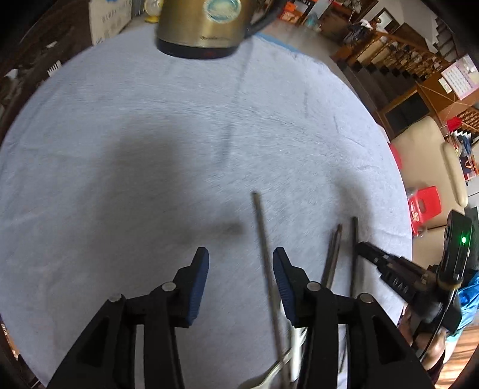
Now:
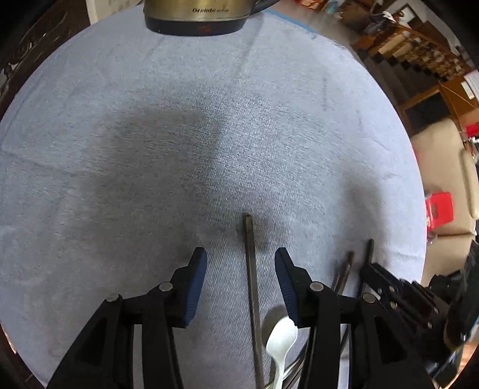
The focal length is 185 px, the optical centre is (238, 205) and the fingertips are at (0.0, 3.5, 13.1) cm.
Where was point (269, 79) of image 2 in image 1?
[262, 94]
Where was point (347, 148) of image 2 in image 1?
[327, 146]
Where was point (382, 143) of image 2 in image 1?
[358, 141]
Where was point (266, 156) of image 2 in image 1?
[264, 152]
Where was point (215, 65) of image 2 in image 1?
[220, 84]
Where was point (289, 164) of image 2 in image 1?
[282, 158]
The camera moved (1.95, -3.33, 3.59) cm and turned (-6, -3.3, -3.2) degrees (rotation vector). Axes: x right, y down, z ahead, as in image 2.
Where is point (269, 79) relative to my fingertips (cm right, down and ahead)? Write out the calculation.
Match in image 1: (262, 94)
Lens distortion: large, but it has little effect on this depth
Without the rotation = (262, 94) rotated by (6, 3.3, 3.2) degrees = (282, 66)
Disparity in x = 282 - 269 = 13 px
Pixels from centre = 282 - 238 = 44 px
Depth = (focal length * move right - pixels from centre * move ahead) / disparity = (185 * 1.95 - 44 * 3.59) / 13 = (360.75 - 157.96) / 13 = 202.79 / 13 = 15.6 cm
Right of the camera: about 3.2 cm
Down from the camera: about -13.0 cm
From the fingertips = (right, down, depth) - fingertips = (3.2, -13.0, 15.6) - (0.0, 3.5, 13.1) = (3.2, -16.5, 2.5) cm
Between the fingers? no
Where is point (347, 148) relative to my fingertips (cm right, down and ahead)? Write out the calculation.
Match in image 1: (327, 146)
Lens distortion: large, but it has little effect on this depth
Without the rotation = (327, 146) rotated by (6, 3.3, 3.2) degrees = (348, 127)
Disparity in y = 127 - 148 = -21 px
Pixels from centre = 127 - 205 = -78 px
Depth = (focal length * move down - pixels from centre * move ahead) / disparity = (185 * (-3.33) - (-78) * 3.59) / (-21) = (-616.05 - (-280.02)) / (-21) = -336.03 / (-21) = 16.0 cm
Right of the camera: about 11.2 cm
Down from the camera: about -5.9 cm
From the fingertips = (right, down, depth) - fingertips = (11.2, -5.9, 16.0) - (0.0, 3.5, 13.1) = (11.2, -9.4, 2.9) cm
Between the fingers? no
